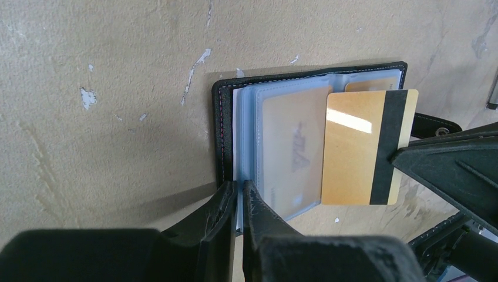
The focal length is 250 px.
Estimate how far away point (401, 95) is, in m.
0.150
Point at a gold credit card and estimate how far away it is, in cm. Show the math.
Position in the image: (369, 123)
Edge pixels: (324, 144), (398, 148)
Span in the image = sqrt((398 - 324)**2 + (148 - 144)**2) = 74 px
Actual span ~ 4.8 cm
Depth = focal length * actual span / span in the image = 250 * 4.8 / 74 = 16.2 cm
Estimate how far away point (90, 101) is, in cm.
10.5
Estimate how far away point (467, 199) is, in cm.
15.7
